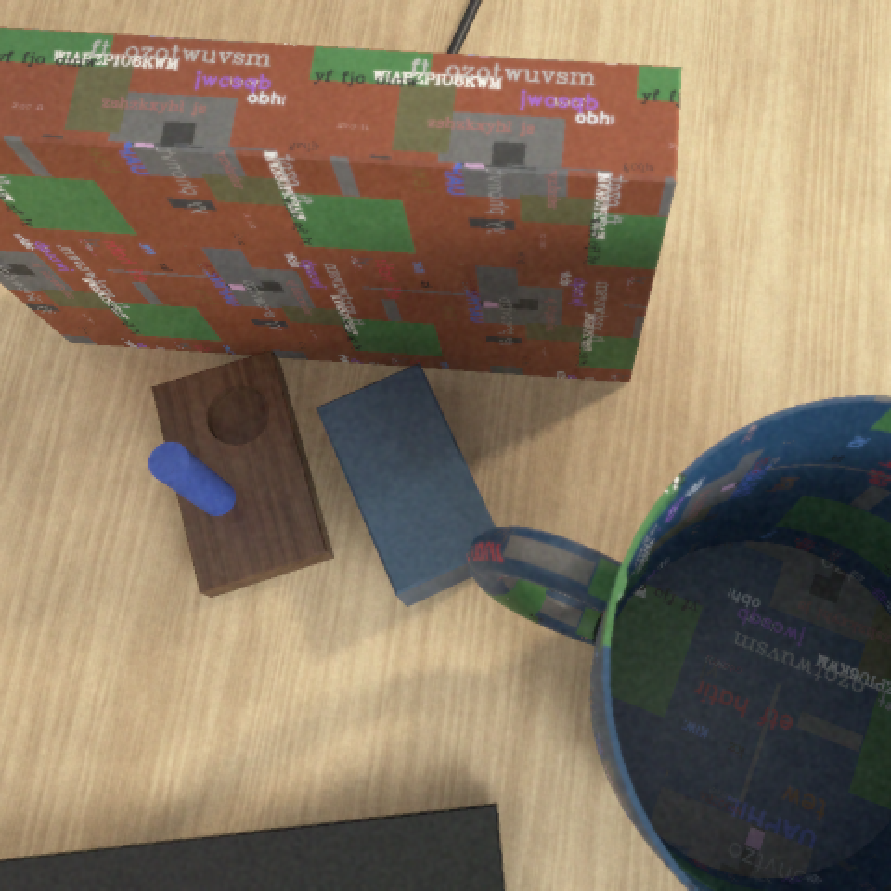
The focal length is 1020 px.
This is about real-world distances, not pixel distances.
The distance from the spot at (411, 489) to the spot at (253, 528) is 48 mm.
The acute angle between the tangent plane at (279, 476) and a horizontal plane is 0°.
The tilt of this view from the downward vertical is 17°.
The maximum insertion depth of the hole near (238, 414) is 5 mm.
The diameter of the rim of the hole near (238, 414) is 18 mm.
